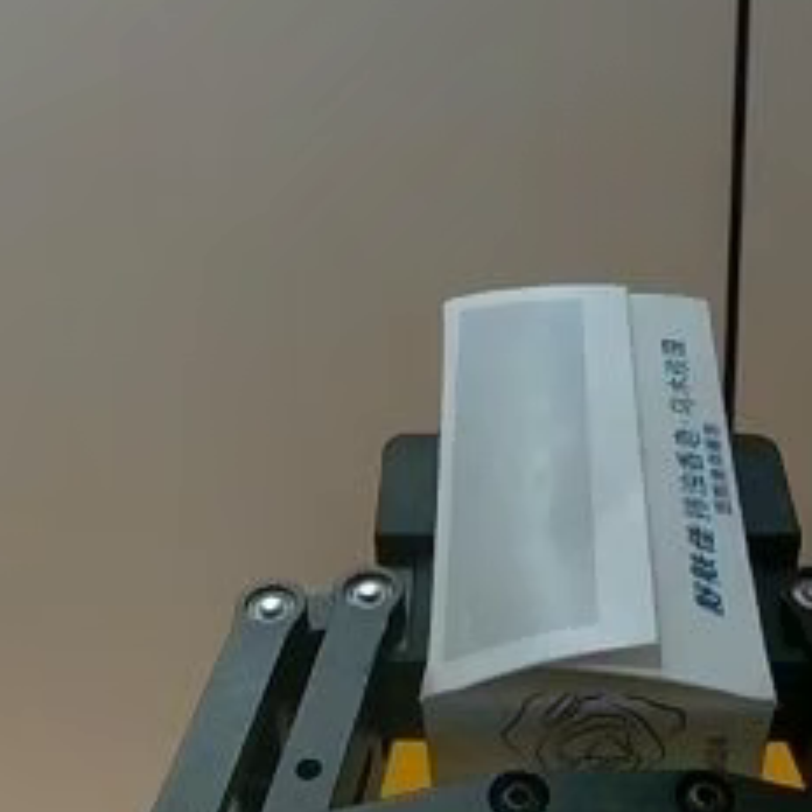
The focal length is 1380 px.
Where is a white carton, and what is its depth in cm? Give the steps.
Position in the image: (600, 642)
Edge pixels: (435, 535), (739, 528)
Size in pixels = sqrt((739 - 435)**2 + (535 - 528)**2) = 304 px
True size ~ 3.3 cm
Distance = focal length * true size / size in pixels = 1380 * 3.3 / 304 = 15.0 cm
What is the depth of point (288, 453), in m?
0.43
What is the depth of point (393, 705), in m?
0.14
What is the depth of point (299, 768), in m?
0.13
